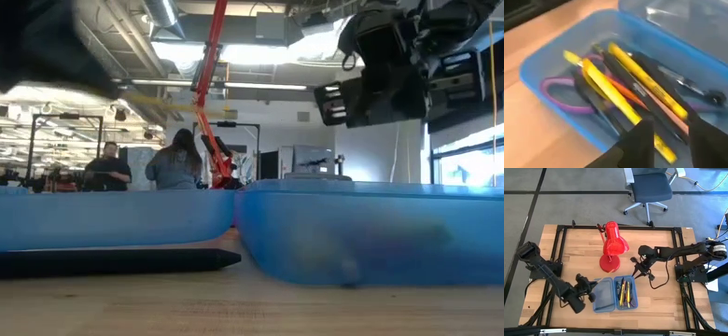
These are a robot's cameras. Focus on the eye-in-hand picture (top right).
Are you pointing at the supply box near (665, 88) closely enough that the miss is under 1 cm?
No.
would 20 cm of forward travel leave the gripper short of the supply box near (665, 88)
No.
